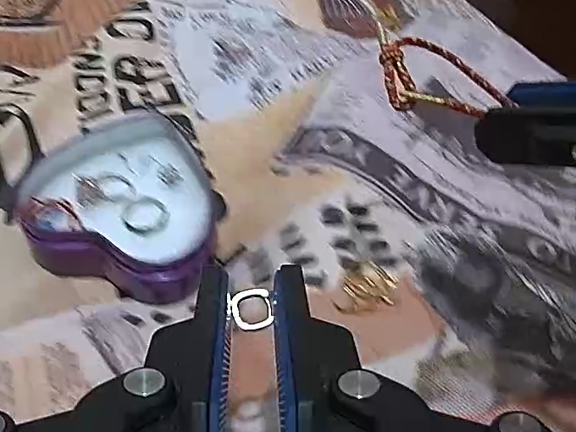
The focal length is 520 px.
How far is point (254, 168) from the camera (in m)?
0.296
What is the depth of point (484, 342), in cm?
18.1
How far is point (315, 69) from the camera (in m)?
0.342
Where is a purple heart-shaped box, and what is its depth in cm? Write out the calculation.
Position in the image: (119, 213)
Edges: (40, 265), (210, 175)
Size in pixels = √((210 − 40)² + (265 − 175)²) = 192 px
True size ≈ 9.7 cm
Distance = focal length × true size ÷ size in pixels = 520 × 9.7 ÷ 192 = 26.3 cm
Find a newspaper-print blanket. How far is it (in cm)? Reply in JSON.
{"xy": [423, 157], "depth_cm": 27.6}
